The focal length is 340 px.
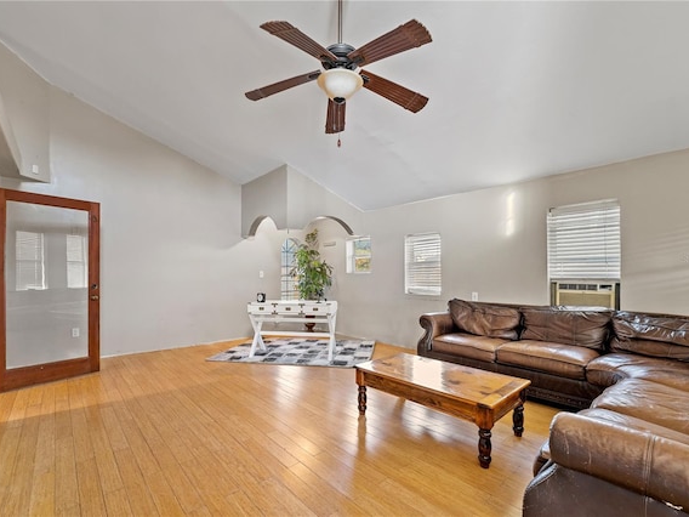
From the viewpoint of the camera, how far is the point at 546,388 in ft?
10.1

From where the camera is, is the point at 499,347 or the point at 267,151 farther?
the point at 267,151

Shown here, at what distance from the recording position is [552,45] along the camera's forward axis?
252cm

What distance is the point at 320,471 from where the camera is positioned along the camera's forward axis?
6.95 ft

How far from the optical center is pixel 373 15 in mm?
2562

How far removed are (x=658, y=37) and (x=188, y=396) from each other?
4.75m

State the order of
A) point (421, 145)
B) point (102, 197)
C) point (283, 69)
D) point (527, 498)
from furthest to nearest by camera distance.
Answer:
point (102, 197)
point (421, 145)
point (283, 69)
point (527, 498)

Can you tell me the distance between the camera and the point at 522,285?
4195mm

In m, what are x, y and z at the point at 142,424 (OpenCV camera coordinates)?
(-1.66, 1.36, 2.76)

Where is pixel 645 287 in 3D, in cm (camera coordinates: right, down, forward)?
(288, 27, 335)

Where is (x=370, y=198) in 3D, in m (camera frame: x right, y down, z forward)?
(0.41, -0.97, 5.50)

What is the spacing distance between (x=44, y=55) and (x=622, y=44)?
5652mm

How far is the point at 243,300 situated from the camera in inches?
248

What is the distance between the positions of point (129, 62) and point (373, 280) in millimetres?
4470

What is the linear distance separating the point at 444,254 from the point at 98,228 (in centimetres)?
458

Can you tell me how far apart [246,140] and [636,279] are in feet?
15.8

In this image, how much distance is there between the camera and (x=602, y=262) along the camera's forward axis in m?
3.66

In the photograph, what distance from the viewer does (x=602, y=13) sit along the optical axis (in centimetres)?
225

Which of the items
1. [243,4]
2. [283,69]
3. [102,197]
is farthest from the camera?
[102,197]

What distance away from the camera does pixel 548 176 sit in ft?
13.0

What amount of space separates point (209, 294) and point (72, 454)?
12.2ft

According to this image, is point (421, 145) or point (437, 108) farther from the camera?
point (421, 145)

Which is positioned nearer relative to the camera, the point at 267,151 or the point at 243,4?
the point at 243,4
